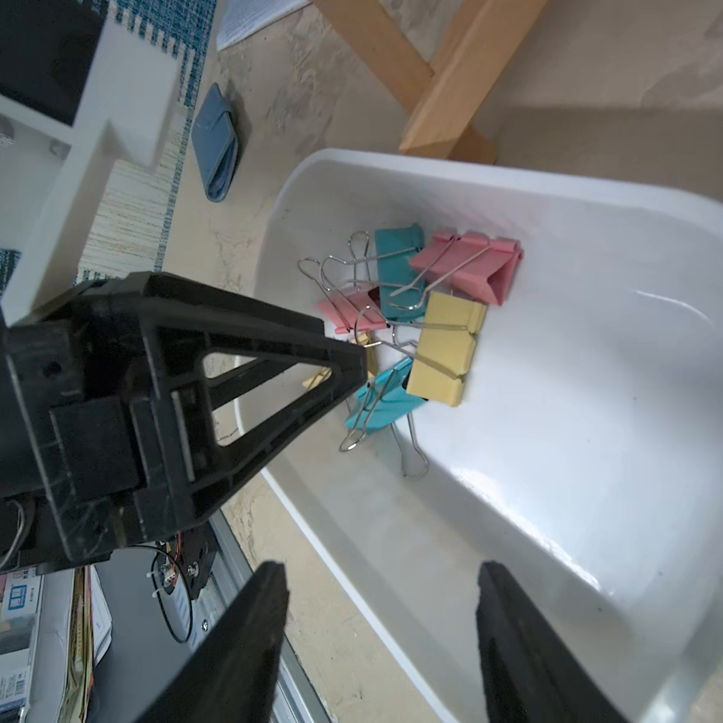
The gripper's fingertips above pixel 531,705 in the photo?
Yes.
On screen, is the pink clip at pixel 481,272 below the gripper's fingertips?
No.
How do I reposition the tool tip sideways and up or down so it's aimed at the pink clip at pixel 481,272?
Shift 4.6 cm right and 3.6 cm up.
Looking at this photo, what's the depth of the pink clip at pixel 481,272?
I'd estimate 19.0 cm.
